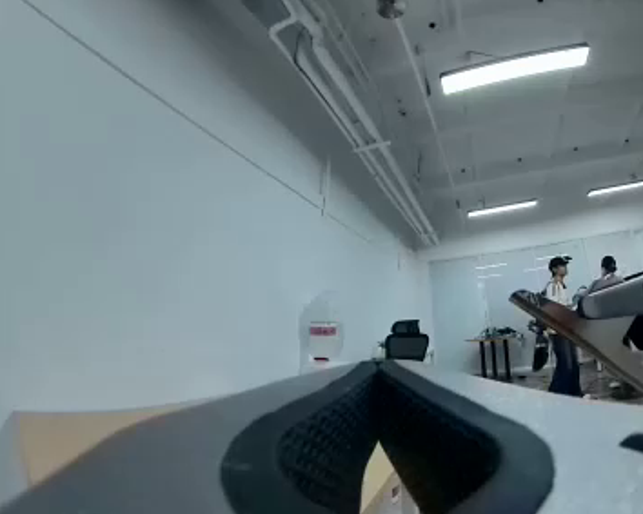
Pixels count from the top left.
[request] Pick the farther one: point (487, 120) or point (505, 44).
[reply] Point (487, 120)
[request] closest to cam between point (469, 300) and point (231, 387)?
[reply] Point (231, 387)
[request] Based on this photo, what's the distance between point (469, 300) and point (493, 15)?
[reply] 4.80 m
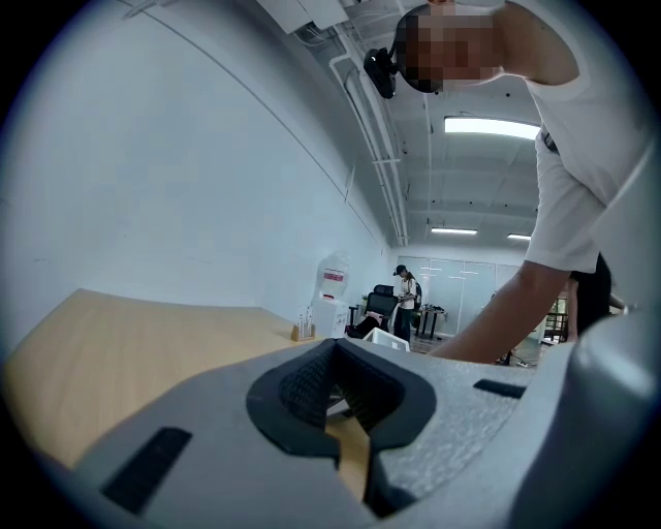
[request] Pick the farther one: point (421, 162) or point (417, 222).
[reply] Point (417, 222)
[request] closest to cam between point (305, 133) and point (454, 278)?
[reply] Point (305, 133)
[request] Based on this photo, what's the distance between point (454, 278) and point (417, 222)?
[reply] 2.20 m
